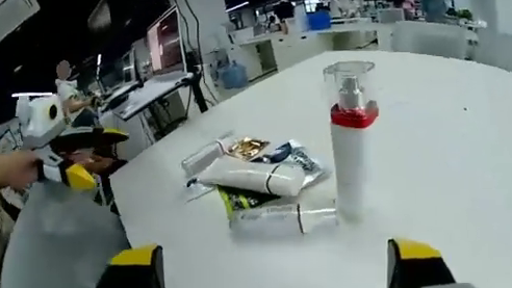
Q1. Set the gripper width for the white tube at (282, 180): how wide is it?
A1. It measures about 0.039 m.

Q2. Not the pixel distance, the real one: how far is the tall bottle at (354, 108) from the monitor at (164, 35)?
A2. ~0.742 m

Q3. Is it the tall bottle at (354, 108) or the monitor at (164, 35) that's farther from the camera?
A3. The more distant is the monitor.

Q4. From the camera, how far is the white tube at (282, 180)?
A4. 0.275 m, roughly.

